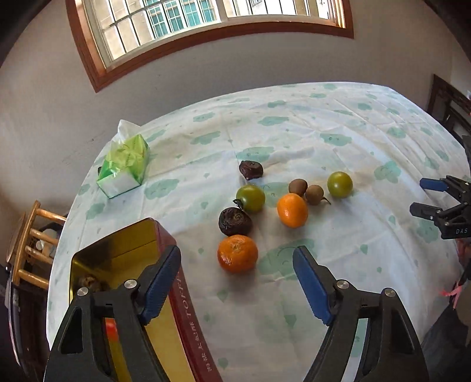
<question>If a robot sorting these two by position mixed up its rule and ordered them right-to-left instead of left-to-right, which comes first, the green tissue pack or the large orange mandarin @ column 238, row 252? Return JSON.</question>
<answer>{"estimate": "the large orange mandarin"}</answer>
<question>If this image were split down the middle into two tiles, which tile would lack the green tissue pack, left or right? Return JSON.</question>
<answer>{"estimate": "right"}</answer>
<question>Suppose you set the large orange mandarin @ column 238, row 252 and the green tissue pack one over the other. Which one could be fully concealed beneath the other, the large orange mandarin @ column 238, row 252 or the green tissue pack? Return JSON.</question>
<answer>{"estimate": "the large orange mandarin"}</answer>
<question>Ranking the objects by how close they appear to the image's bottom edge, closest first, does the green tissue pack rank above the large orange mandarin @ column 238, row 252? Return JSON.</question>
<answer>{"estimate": "no"}</answer>
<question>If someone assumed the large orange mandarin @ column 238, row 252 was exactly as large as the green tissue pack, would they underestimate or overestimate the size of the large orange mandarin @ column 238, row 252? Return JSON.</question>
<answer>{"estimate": "overestimate"}</answer>
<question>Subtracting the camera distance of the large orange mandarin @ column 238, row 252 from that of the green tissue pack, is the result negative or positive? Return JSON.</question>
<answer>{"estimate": "positive"}</answer>
